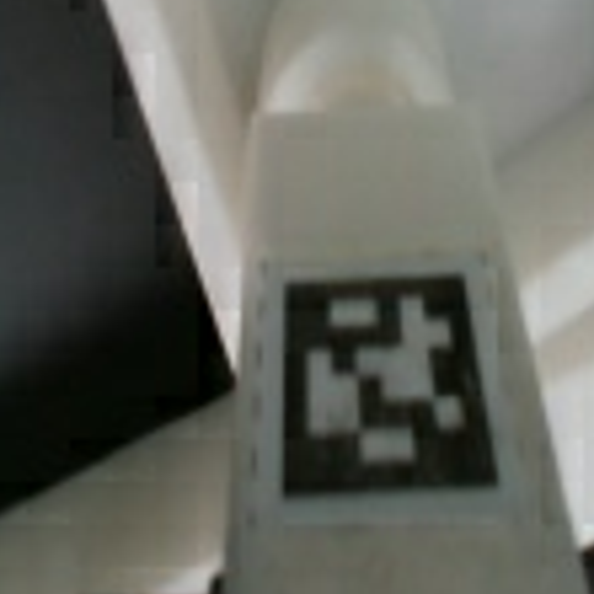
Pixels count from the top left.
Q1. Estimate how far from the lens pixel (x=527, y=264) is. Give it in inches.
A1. 5.5

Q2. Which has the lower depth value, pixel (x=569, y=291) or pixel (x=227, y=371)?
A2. pixel (x=569, y=291)

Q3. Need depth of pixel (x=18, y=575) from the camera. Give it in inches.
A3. 6.5

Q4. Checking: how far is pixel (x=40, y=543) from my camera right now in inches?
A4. 6.7

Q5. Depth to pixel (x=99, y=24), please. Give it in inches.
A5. 5.9

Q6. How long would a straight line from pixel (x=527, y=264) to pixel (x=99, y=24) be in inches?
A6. 3.1

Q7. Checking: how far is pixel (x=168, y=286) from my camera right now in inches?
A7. 6.5

